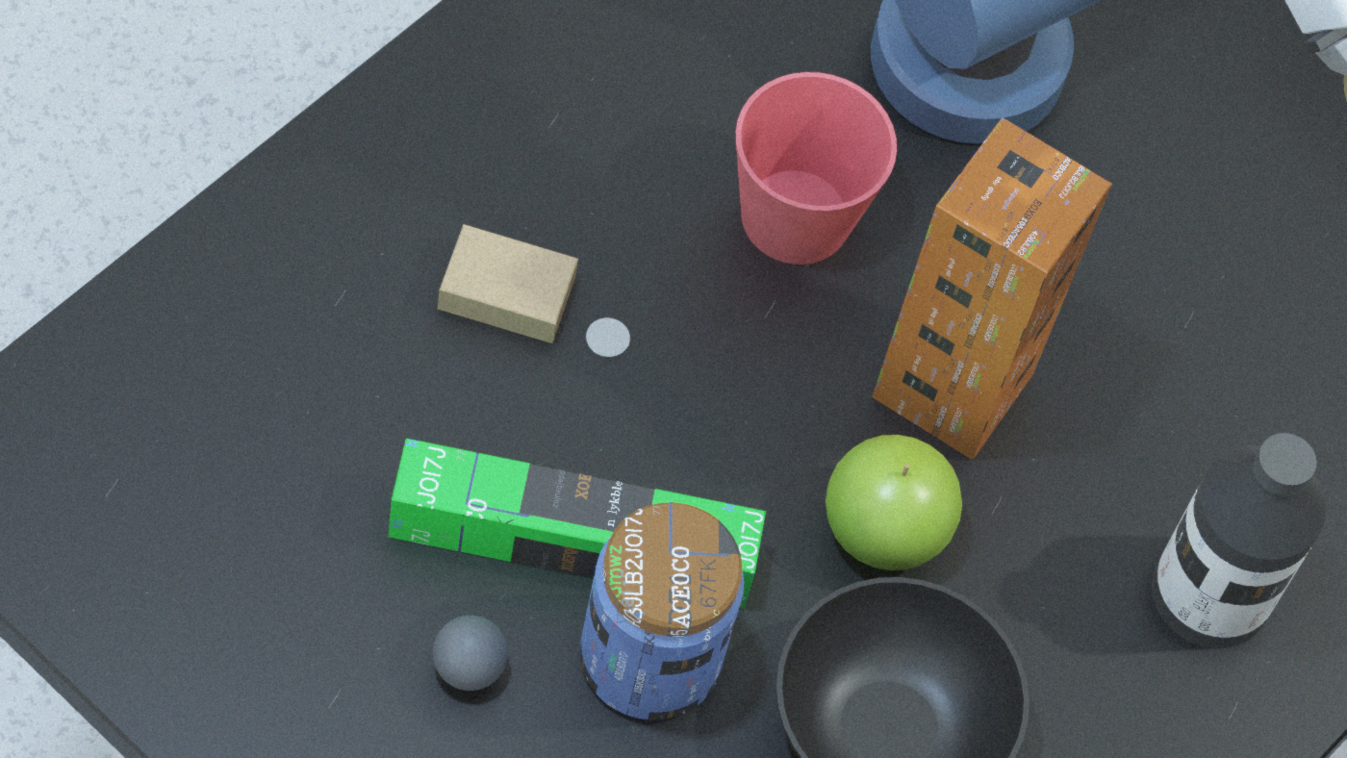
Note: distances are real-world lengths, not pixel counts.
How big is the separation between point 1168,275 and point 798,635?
349 millimetres

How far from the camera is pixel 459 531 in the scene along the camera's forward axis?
1.918 meters

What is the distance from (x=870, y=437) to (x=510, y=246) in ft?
0.751

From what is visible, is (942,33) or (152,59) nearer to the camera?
(942,33)

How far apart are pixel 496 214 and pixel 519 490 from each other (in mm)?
205

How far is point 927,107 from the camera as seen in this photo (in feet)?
6.815

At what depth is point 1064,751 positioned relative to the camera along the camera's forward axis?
1923 millimetres

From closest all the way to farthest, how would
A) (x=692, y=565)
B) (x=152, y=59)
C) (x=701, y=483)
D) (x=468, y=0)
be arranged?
(x=692, y=565) < (x=701, y=483) < (x=468, y=0) < (x=152, y=59)

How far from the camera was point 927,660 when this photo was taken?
192.9 cm

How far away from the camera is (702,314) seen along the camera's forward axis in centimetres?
202.7

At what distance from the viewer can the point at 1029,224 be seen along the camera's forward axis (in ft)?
5.998

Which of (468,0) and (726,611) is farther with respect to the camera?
(468,0)

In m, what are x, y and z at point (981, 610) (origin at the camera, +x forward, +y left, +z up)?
(1.903, -0.164, -0.123)

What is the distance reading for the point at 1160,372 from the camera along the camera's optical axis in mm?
2041

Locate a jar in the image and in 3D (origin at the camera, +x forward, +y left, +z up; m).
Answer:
[661,611], at (1.803, 0.006, -0.117)

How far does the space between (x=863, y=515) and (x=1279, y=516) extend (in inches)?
8.72

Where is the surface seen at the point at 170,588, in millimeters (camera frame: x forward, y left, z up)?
(1912, 269, -112)

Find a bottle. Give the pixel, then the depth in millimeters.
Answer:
[1240,542], 1860 millimeters

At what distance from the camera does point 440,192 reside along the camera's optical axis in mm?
2046
